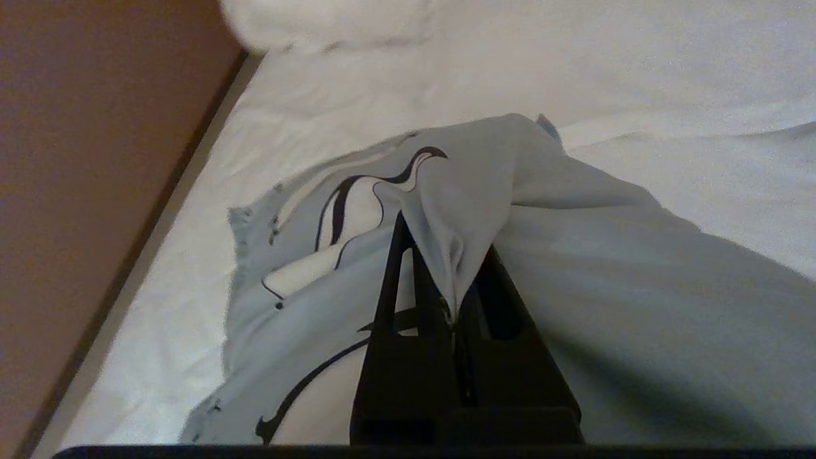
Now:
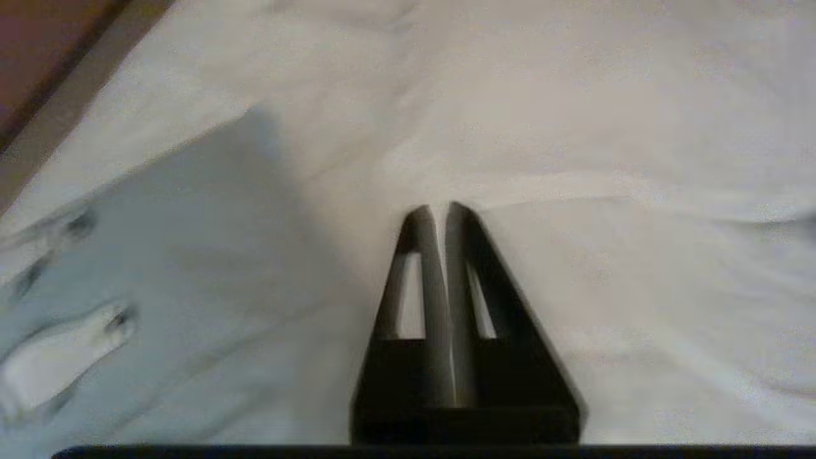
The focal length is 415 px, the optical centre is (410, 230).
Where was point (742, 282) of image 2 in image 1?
[768, 189]
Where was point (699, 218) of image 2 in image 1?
[717, 140]
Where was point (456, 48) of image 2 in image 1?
[461, 40]
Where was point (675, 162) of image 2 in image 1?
[674, 91]
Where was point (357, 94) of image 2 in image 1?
[398, 97]
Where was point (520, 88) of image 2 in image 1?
[516, 59]
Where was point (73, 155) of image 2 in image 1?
[205, 181]
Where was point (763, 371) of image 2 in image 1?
[791, 265]
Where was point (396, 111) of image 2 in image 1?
[424, 102]
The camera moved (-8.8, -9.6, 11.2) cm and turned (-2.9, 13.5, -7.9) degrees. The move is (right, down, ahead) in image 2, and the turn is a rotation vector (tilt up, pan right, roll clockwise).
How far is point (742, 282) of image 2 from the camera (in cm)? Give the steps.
Same point in image 1: (768, 189)
Lens distortion: small
Without the rotation = (768, 189) rotated by (2.9, -13.5, 7.9) degrees = (628, 212)
Shift in x = 628 - 742 = -114 px
Pixels from centre = 628 - 410 = 218 px
Depth = (focal length × move right - pixels from centre × move ahead) / shift = (415 × (-8.8) - 218 × 11.2) / (-114) = (-3652 - 2441.6) / (-114) = -6093.6 / (-114) = 53.5 cm
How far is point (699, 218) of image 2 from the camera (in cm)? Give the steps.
Same point in image 1: (717, 140)
Lens distortion: small
Without the rotation = (717, 140) rotated by (2.9, -13.5, 7.9) degrees = (597, 163)
Shift in x = 597 - 699 = -102 px
Pixels from centre = 597 - 410 = 187 px
Depth = (focal length × move right - pixels from centre × move ahead) / shift = (415 × (-8.8) - 187 × 11.2) / (-102) = (-3652 - 2094.4) / (-102) = -5746.4 / (-102) = 56.3 cm
